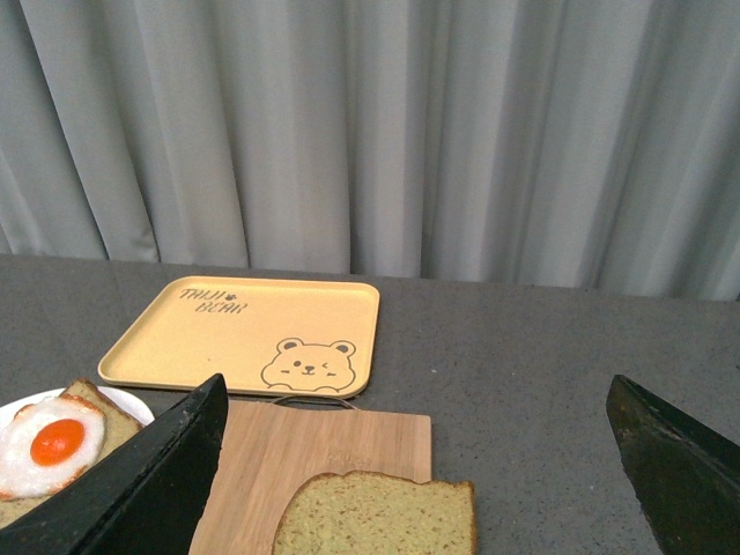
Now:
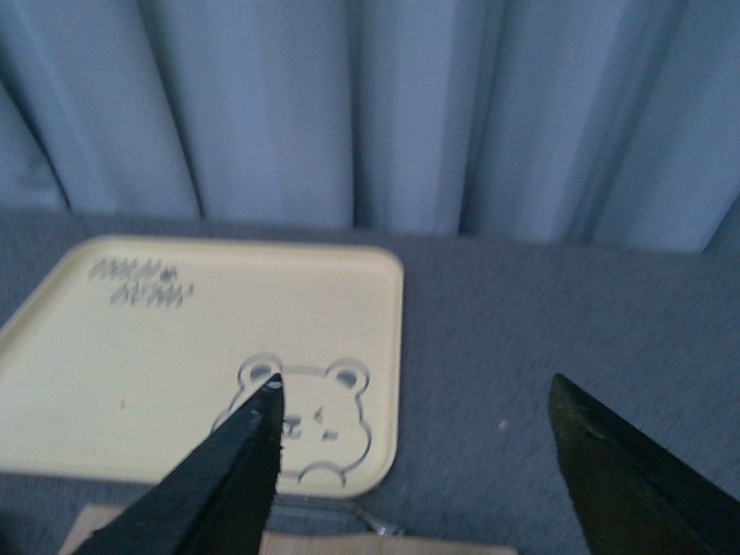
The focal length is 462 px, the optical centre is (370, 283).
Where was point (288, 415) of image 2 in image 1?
[307, 365]
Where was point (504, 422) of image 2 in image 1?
[435, 370]
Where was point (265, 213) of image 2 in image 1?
[292, 258]
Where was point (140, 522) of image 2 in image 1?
on the gripper
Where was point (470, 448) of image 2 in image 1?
[412, 381]
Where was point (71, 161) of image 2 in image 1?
[172, 225]
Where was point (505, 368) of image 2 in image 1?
[439, 346]
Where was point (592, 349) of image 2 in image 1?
[495, 337]
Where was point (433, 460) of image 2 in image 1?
[390, 386]
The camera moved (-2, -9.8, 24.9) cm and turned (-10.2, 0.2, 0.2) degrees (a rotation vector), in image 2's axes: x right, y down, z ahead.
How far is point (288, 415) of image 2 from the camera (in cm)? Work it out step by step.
Match in image 1: (307, 365)
Lens distortion: small
With the camera's turn undone = (307, 365) rotated by (10.2, -0.2, -0.2) degrees = (306, 282)
Disparity in y = 282 - 415 = -133 px
Pixels from centre = 282 - 283 = -1 px
Depth = (focal length * move down - pixels from centre * move ahead) / disparity = (462 * (-9.8) - (-1) * 24.9) / (-133) = (-4527.6 - (-24.9)) / (-133) = -4502.7 / (-133) = 33.9 cm
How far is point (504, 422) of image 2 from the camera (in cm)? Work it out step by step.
Match in image 1: (435, 370)
Lens distortion: small
With the camera's turn undone = (435, 370) rotated by (10.2, -0.2, -0.2) degrees = (432, 287)
Disparity in y = 287 - 422 = -135 px
Pixels from centre = 287 - 283 = 4 px
Depth = (focal length * move down - pixels from centre * move ahead) / disparity = (462 * (-9.8) - 4 * 24.9) / (-135) = (-4527.6 - 99.6) / (-135) = -4627.2 / (-135) = 34.3 cm
